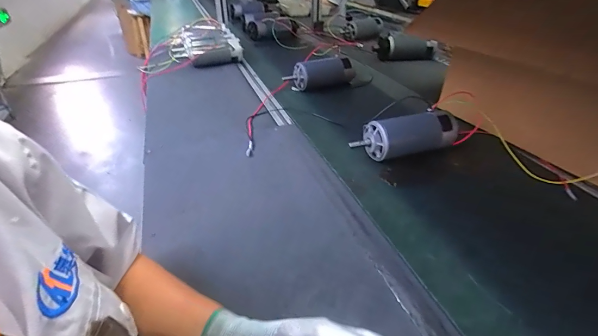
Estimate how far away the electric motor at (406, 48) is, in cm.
118.9
